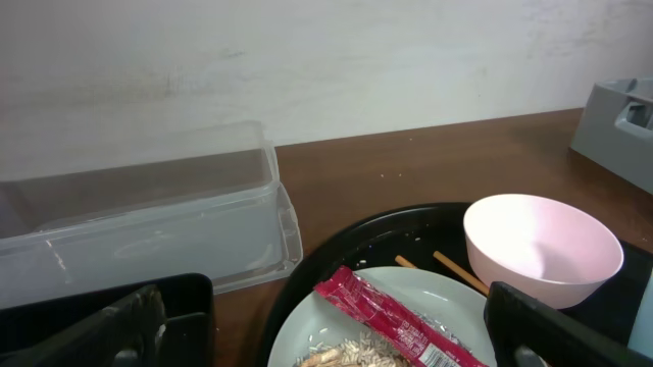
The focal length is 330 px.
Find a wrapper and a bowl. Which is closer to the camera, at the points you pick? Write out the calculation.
Wrapper: at (398, 321), depth ≈ 25.5 cm
Bowl: at (541, 250), depth ≈ 33.5 cm
Comparison: 25.5 < 33.5
Closer: wrapper
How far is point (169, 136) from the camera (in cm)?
59.2
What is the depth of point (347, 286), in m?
0.279
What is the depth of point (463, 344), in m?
0.253
